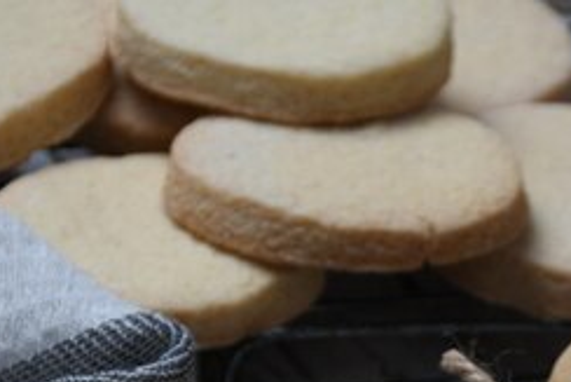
<question>What is the length of the round shortbread cookie at pixel 349,191 at its widest or tallest, whichever is longer? (in cm)</question>
<answer>6.7 centimeters.</answer>
<question>What's the depth to the round shortbread cookie at pixel 349,191? (in cm)</question>
<answer>53.4 centimeters.</answer>
